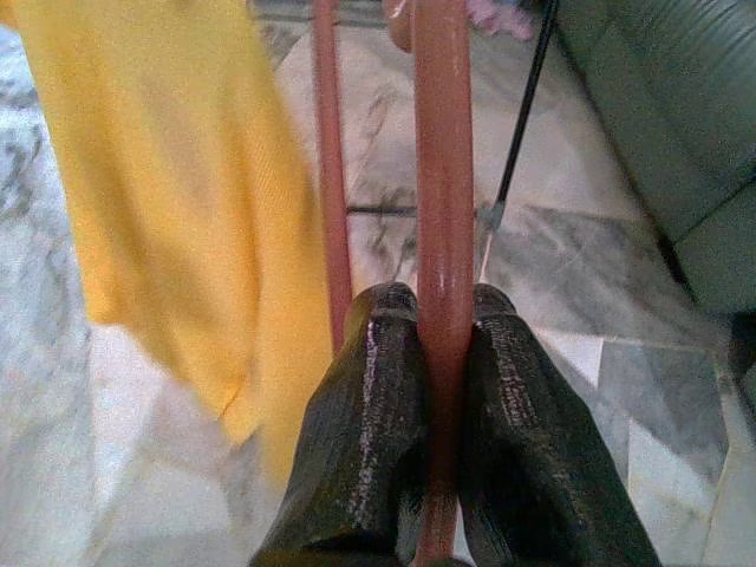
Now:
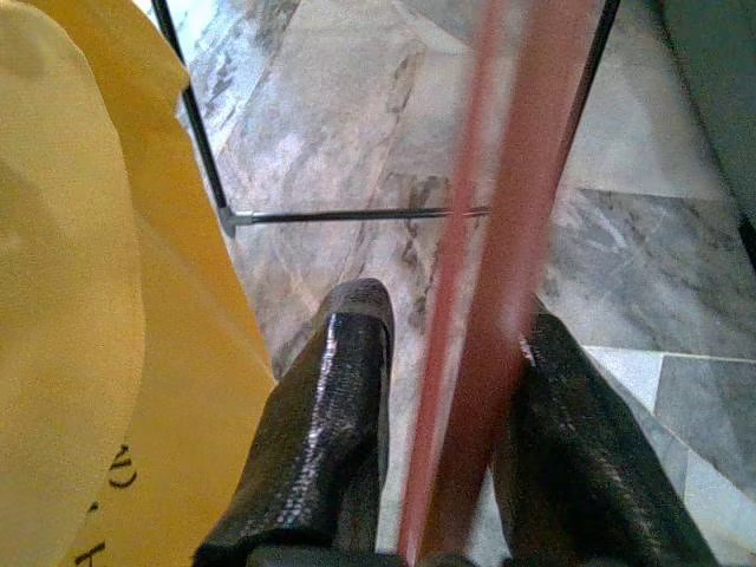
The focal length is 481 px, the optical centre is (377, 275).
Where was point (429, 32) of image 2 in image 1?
[399, 81]
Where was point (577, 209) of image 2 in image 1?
[524, 220]
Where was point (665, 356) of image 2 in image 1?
[604, 340]
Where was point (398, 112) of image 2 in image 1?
[372, 137]
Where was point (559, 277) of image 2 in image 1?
[511, 271]
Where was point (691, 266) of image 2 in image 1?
[621, 270]
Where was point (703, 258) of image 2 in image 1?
[630, 264]
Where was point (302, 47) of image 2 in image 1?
[291, 83]
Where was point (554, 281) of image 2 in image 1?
[507, 275]
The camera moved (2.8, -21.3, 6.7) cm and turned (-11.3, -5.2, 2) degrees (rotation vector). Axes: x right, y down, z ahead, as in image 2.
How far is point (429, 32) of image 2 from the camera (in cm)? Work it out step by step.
In image 1: (399, 81)
Lens distortion: small
With the camera's turn undone = (399, 81) rotated by (11.3, 5.2, -2) degrees = (439, -44)
Shift in y = -44 − 32 = -76 px
Pixels from centre = -44 − 275 = -319 px
Depth = (focal length × move down − pixels from centre × move ahead) / shift = (481 × (-21.3) − (-319) × 6.7) / (-76) = (-10245.3 − (-2137.3)) / (-76) = -8108 / (-76) = 106.7 cm
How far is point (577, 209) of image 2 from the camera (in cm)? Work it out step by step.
In image 1: (524, 220)
Lens distortion: small
With the camera's turn undone = (524, 220) rotated by (11.3, 5.2, -2) degrees = (577, 110)
Shift in y = 110 − 209 = -99 px
Pixels from centre = 110 − 275 = -165 px
Depth = (focal length × move down − pixels from centre × move ahead) / shift = (481 × (-21.3) − (-165) × 6.7) / (-99) = (-10245.3 − (-1105.5)) / (-99) = -9139.8 / (-99) = 92.3 cm
